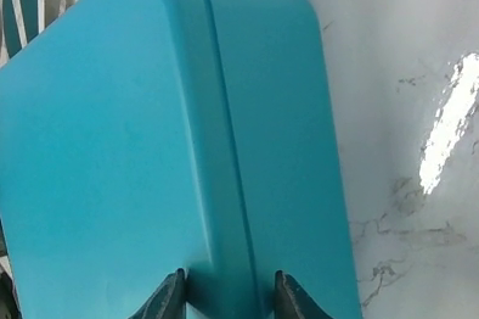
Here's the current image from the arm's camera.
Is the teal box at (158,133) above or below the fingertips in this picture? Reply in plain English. The teal box at (158,133) appears above the fingertips in the picture.
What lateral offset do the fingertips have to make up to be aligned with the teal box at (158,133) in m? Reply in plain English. Roughly 0.022 meters left for the teal box.
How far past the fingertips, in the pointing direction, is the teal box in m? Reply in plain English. Approximately 0.032 meters.
